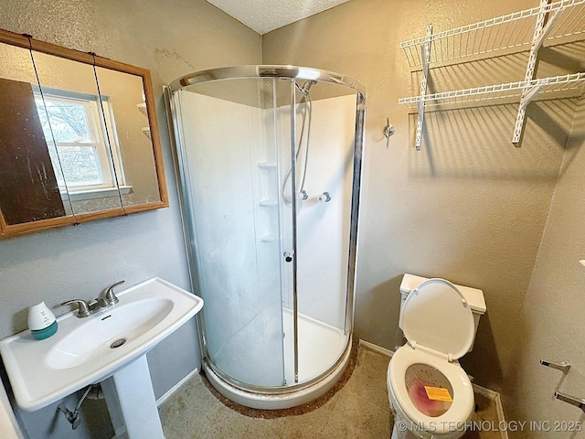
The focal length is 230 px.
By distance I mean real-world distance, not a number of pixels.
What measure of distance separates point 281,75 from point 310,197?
94 centimetres

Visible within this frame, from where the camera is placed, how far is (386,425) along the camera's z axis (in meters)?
1.38

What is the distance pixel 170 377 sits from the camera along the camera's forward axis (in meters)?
1.56

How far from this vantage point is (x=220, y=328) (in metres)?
1.68

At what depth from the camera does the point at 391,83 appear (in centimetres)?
145

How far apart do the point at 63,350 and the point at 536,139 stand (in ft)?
7.69

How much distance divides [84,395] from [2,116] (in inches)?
45.4

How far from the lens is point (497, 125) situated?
123cm

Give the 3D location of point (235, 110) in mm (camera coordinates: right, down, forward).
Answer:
(-351, -671, 1434)

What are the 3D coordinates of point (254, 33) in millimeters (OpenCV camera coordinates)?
(-292, -1432, 1795)

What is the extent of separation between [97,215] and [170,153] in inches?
19.7

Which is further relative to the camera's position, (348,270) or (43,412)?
(348,270)

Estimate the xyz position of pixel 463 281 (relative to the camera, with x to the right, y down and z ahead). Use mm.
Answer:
(1084, 390, 1475)

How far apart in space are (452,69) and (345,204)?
0.99 meters

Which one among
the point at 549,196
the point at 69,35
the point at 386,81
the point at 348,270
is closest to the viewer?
the point at 69,35

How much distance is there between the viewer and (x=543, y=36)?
96 centimetres

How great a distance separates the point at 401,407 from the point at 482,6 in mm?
1969

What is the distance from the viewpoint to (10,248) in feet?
2.94

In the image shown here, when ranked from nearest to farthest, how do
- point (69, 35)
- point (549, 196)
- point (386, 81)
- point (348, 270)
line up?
1. point (69, 35)
2. point (549, 196)
3. point (386, 81)
4. point (348, 270)

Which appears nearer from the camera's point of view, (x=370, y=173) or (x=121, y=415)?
(x=121, y=415)

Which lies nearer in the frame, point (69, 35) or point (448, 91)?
point (69, 35)

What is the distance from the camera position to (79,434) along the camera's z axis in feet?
3.81

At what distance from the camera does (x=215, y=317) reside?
1666 millimetres
